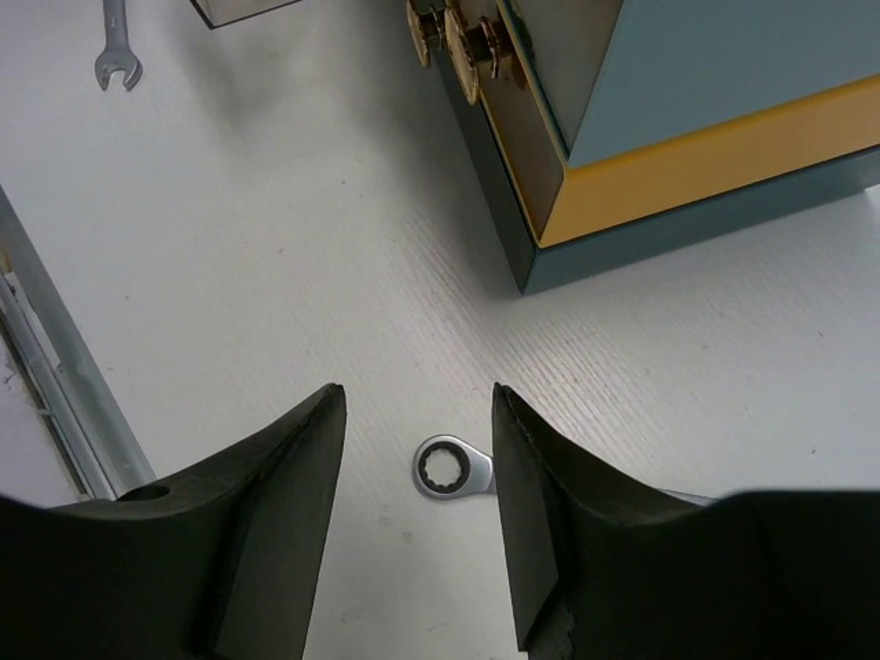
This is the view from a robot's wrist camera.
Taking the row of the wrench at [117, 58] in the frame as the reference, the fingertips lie below it.
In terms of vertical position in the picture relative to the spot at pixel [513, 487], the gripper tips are further up.
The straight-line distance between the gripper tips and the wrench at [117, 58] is 377 millimeters.
